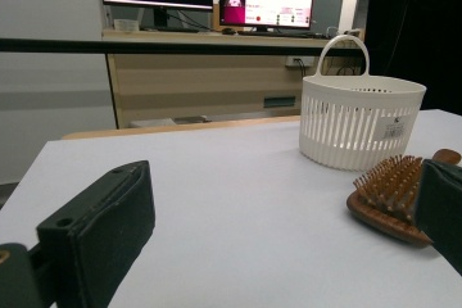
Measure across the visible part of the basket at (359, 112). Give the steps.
Actual span ~ 14.1 cm
Edges: (303, 88), (412, 126)
Apparent span = sqrt((412 - 303)**2 + (126 - 88)**2) = 115 px
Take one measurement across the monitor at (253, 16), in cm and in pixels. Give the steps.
Actual span ~ 60.4 cm
Edges: (220, 16), (311, 16)
Apparent span = 311 - 220 = 91 px
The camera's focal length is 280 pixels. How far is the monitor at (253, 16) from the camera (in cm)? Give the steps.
Depth = focal length * actual span / apparent span = 280 * 60.4 / 91 = 185.8 cm
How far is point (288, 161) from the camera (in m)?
0.371
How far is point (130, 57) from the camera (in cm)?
128.6
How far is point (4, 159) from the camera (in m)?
1.237
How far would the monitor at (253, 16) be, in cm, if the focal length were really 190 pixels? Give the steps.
Depth = focal length * actual span / apparent span = 190 * 60.4 / 91 = 126.1 cm
